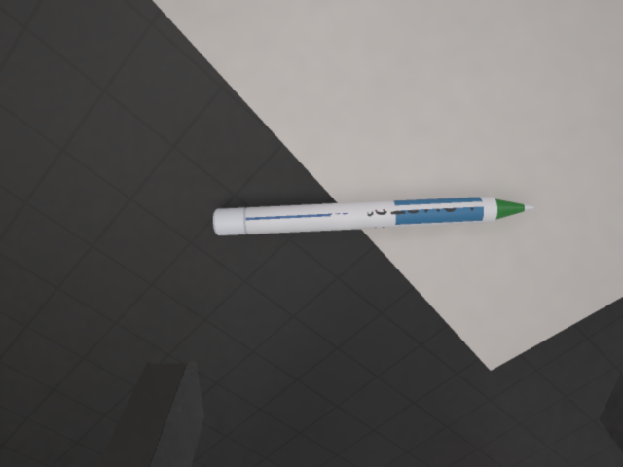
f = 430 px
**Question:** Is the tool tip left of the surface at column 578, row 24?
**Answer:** Yes.

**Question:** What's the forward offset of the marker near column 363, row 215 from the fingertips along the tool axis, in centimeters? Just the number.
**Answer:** 8.8

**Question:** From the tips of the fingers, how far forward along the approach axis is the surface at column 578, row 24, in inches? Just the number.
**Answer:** 4.0

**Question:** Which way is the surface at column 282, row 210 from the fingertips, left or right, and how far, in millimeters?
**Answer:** left 37

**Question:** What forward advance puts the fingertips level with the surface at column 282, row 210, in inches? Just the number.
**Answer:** 3.5

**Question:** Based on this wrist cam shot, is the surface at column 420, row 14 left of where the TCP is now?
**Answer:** No.

